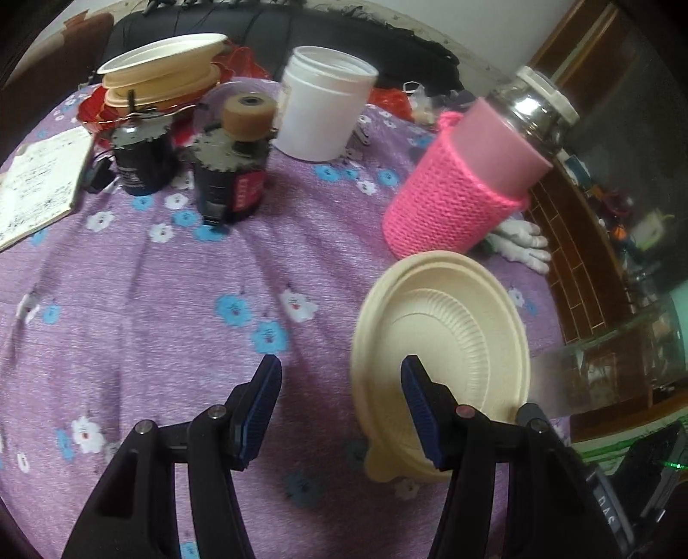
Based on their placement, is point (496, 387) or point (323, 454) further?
point (496, 387)

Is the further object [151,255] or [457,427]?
[151,255]

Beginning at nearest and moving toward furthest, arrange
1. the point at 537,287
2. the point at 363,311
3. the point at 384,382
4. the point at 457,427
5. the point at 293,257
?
the point at 457,427 < the point at 363,311 < the point at 384,382 < the point at 293,257 < the point at 537,287

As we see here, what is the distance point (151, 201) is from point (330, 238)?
15.3 cm

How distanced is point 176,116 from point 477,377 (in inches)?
12.56

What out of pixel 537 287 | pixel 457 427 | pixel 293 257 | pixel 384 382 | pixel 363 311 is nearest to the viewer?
pixel 457 427

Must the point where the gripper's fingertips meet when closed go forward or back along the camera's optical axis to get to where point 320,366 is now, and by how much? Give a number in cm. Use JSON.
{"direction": "forward", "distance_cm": 2.4}

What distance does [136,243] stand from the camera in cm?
14.6

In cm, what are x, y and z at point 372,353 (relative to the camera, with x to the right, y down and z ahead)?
(1.5, 3.0, 12.4)

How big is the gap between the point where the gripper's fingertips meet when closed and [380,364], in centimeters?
4.7

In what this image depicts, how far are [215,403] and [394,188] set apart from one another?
0.251 metres

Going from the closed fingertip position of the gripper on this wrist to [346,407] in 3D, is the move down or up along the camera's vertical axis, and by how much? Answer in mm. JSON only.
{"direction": "down", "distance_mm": 36}

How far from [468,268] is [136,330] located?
21.9cm

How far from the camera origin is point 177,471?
100mm

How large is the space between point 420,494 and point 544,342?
8.83 inches

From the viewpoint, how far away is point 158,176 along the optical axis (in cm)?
16.2

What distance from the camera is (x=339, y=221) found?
214 mm

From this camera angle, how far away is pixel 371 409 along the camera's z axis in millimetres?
114

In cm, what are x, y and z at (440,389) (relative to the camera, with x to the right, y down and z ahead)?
(3.7, 3.7, 8.9)

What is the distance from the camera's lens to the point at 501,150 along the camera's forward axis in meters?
0.114

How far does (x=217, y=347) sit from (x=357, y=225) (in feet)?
0.478

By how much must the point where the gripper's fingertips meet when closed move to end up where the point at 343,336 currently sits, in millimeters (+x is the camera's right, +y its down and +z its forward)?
(2, -5, 39)

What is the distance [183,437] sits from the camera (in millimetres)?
65

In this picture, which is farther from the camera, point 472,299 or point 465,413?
point 472,299

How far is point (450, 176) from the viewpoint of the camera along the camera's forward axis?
143 millimetres

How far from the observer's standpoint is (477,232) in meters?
0.166

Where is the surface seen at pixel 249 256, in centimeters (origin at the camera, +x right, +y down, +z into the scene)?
(-6.3, -2.3, 17.3)
